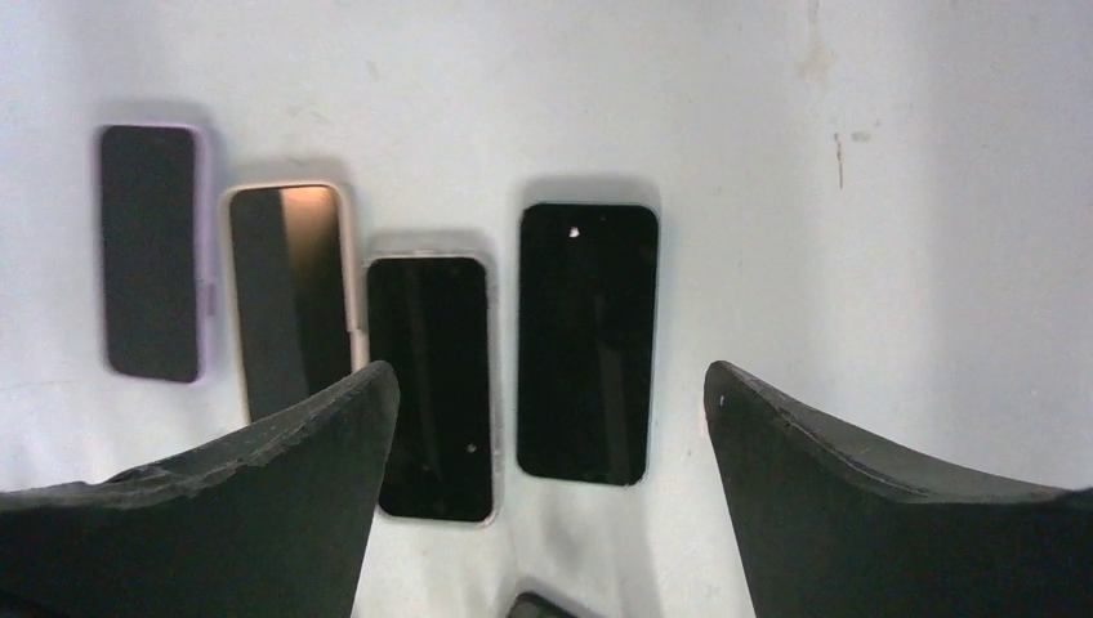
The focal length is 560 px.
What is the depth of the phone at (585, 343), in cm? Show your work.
True span: about 14.4 cm
Edge pixels: (583, 481), (589, 205)
Span in pixels = sqrt((589 - 583)^2 + (481 - 205)^2) = 276 px
Depth = focal length * true span / span in pixels = 560 * 14.4 / 276 = 29.2 cm
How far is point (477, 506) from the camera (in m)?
0.303
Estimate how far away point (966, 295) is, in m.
0.260
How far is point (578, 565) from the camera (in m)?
0.307
